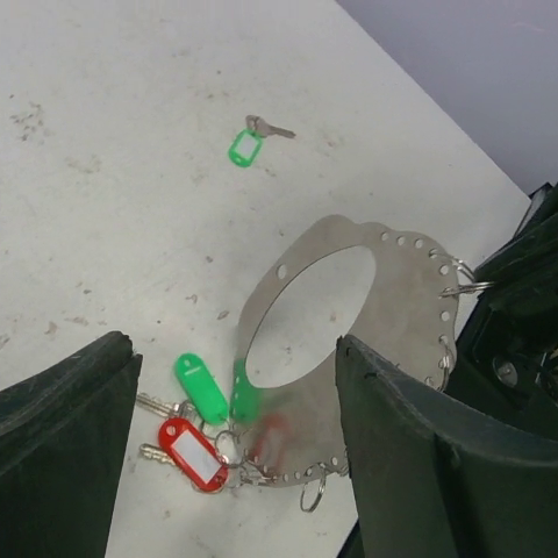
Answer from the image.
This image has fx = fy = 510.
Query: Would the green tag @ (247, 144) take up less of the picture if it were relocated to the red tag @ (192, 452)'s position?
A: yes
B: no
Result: B
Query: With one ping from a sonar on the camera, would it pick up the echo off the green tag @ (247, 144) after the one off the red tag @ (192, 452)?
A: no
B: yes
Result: B
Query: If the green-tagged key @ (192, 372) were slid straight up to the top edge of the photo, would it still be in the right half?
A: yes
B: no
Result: B
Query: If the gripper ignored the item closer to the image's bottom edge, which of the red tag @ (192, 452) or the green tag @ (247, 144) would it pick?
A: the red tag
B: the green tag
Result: B
